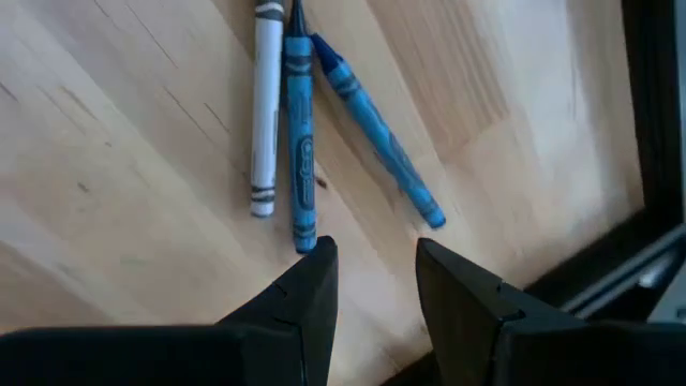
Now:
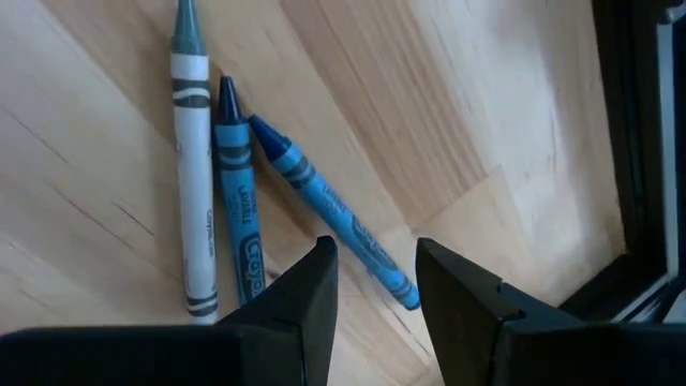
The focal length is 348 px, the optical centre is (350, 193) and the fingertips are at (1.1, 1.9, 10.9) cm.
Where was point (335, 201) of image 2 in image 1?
[376, 116]
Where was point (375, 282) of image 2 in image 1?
[405, 198]
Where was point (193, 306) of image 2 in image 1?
[255, 193]
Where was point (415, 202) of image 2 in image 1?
[444, 129]
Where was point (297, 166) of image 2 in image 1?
[346, 80]
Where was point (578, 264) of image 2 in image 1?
[595, 213]
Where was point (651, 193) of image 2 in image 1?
[669, 150]
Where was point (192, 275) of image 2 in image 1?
[257, 167]
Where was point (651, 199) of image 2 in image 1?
[669, 156]
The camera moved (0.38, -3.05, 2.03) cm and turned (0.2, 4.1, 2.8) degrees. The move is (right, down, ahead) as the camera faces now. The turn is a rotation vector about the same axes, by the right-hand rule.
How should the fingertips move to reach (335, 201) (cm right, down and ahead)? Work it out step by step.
In image 1: (376, 116)
Lens distortion: small
With the camera's turn undone = (376, 116) rotated by (-0.2, -4.1, -2.8) degrees = (347, 117)
Parallax in y = 117 - 201 = -84 px
Pixels from centre = 117 - 193 = -76 px
Depth = (focal length * move down - pixels from centre * move ahead) / parallax = (348 * (-3.05) - (-76) * 2.03) / (-84) = (-1061.4 - (-154.28)) / (-84) = -907.12 / (-84) = 10.8 cm
Right of the camera = (x - centre x) * depth / focal length = (335 - 350) * 10.8 / 348 = -0.5 cm
Down from the camera = (y - centre y) * depth / focal length = (201 - 193) * 10.8 / 348 = 0.2 cm
From the fingertips = (right, down, depth) - fingertips = (-0.5, 0.2, 10.8) - (1.1, 1.9, 10.9) = (-1.6, -1.7, -0.1) cm
Between the fingers? maybe
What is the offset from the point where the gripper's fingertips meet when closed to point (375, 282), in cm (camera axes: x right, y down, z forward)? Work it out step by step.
In image 1: (405, 198)
Lens distortion: small
With the camera's turn undone = (405, 198) rotated by (-0.2, -4.1, -2.8) degrees = (380, 197)
Parallax in y = 197 - 282 = -85 px
Pixels from centre = 197 - 193 = 4 px
Depth = (focal length * move down - pixels from centre * move ahead) / parallax = (348 * (-3.05) - 4 * 2.03) / (-85) = (-1061.4 - 8.12) / (-85) = -1069.52 / (-85) = 12.6 cm
Right of the camera = (x - centre x) * depth / focal length = (375 - 350) * 12.6 / 348 = 0.9 cm
Down from the camera = (y - centre y) * depth / focal length = (282 - 193) * 12.6 / 348 = 3.2 cm
From the fingertips = (right, down, depth) - fingertips = (0.9, 3.2, 12.6) - (1.1, 1.9, 10.9) = (-0.2, 1.3, 1.7) cm
Between the fingers? no
